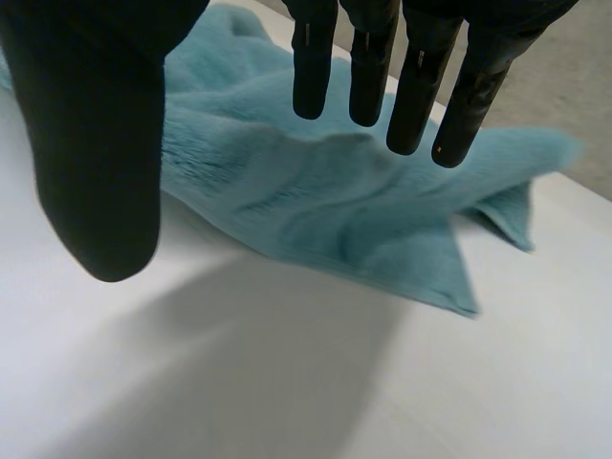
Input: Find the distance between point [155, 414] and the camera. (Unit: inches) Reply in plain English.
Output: The estimated depth of point [155, 414] from the camera is 4.5 inches.
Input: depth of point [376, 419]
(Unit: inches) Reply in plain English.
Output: Judging by eye, point [376, 419] is 5.5 inches from the camera.
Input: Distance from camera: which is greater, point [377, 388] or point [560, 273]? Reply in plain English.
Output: Of the pair point [377, 388] and point [560, 273], the one farther out is point [560, 273].
